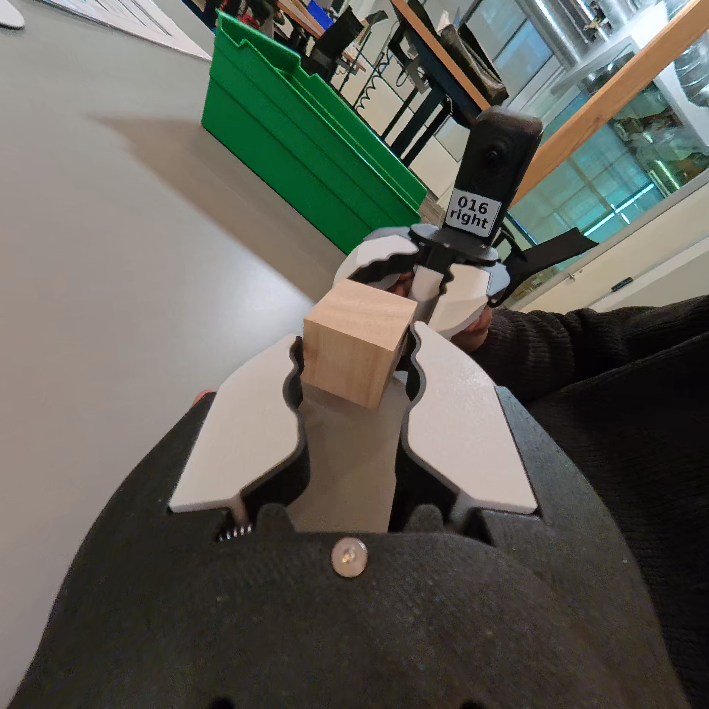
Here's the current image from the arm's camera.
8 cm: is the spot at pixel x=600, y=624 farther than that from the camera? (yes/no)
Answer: no
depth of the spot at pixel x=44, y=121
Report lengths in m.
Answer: I'd say 0.214 m.
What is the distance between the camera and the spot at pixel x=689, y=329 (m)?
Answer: 0.279 m or so.
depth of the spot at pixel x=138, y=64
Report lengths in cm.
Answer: 34.5 cm or so.
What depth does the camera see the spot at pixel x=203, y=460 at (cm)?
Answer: Roughly 7.1 cm.
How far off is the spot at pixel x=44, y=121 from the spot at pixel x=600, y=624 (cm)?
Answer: Roughly 37.4 cm.
